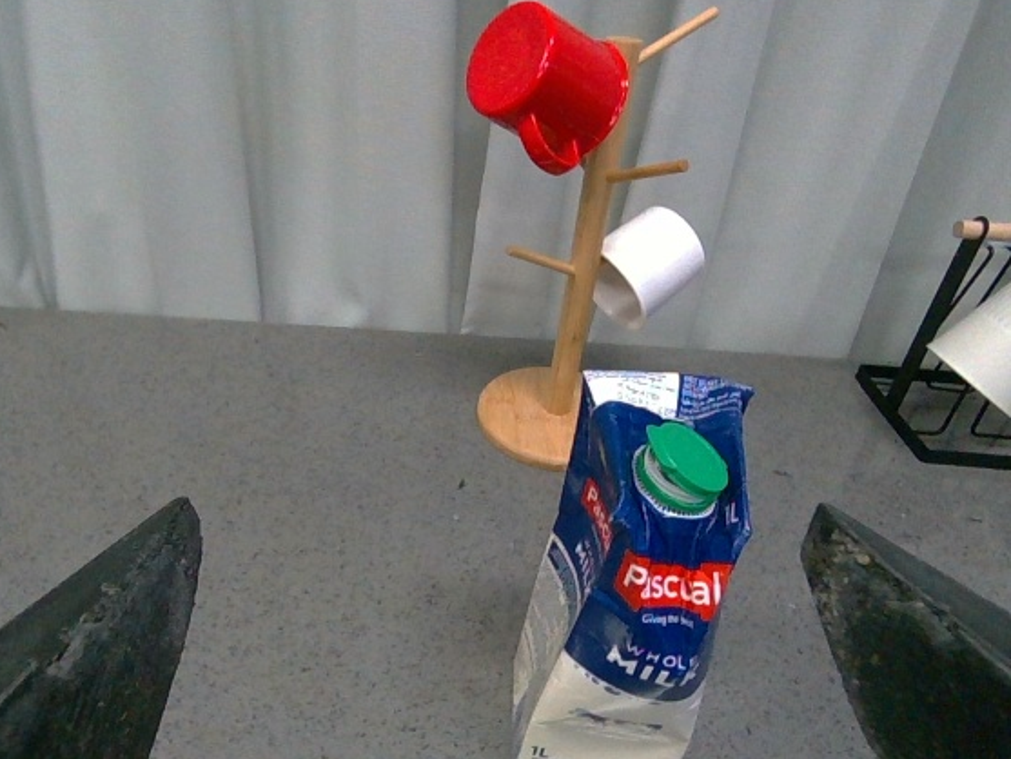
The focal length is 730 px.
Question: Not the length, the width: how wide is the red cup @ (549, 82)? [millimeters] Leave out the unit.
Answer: 91

